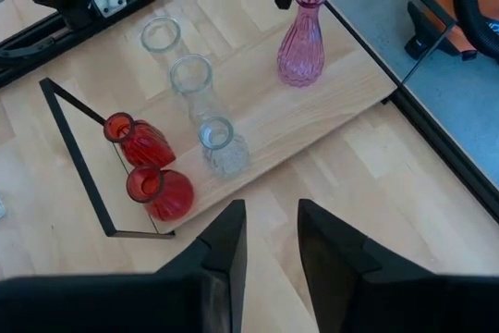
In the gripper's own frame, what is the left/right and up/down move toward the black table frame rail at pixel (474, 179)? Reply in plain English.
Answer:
The alignment correction needed for the black table frame rail at pixel (474, 179) in the gripper's own frame is 0.320 m to the right and 0.110 m down.
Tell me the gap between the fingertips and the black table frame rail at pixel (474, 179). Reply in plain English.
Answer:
About 0.448 m from the black table frame rail at pixel (474, 179).
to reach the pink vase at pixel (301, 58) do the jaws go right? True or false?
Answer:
True
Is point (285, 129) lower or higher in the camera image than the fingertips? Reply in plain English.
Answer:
Point (285, 129) is higher in the camera image.
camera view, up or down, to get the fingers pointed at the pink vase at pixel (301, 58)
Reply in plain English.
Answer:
Move the hand up.
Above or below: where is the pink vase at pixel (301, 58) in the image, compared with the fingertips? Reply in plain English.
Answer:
In the image, the pink vase at pixel (301, 58) is above the fingertips.
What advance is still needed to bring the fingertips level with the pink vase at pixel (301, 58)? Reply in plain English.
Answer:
Around 0.337 m to go.
